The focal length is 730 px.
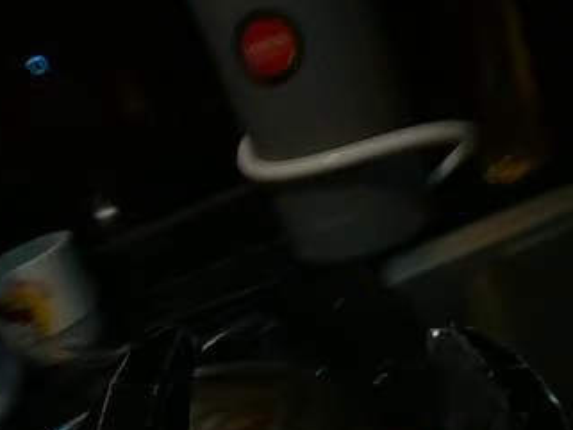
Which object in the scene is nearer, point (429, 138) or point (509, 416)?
point (509, 416)

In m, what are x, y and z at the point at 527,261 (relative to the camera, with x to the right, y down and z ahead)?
(0.162, 0.032, 0.495)

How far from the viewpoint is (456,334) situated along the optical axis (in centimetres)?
10.3

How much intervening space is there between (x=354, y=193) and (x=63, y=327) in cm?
23.8

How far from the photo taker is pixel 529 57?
522 millimetres

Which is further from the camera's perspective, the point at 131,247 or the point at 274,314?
the point at 131,247

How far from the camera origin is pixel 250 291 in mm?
534

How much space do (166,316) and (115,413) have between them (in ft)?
1.542

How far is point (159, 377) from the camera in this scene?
0.089 m

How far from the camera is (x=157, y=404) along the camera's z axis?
84 mm

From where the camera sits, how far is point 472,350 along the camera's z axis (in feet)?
0.317

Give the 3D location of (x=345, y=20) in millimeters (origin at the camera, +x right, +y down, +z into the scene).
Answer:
(36, -122, 467)

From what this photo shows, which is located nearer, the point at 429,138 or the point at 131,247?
the point at 429,138

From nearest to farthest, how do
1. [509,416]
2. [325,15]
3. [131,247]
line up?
[509,416], [325,15], [131,247]

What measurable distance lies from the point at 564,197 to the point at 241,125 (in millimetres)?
232

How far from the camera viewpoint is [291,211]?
0.516 meters

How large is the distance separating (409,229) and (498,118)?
10.6 centimetres

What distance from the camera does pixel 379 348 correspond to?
16.34 inches

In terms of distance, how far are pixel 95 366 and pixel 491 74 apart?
0.349 metres

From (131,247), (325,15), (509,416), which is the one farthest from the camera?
(131,247)

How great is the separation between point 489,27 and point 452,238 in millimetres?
146

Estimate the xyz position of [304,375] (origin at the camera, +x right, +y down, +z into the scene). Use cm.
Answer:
(0.6, 5.5, 24.7)

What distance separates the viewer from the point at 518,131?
1.760 feet
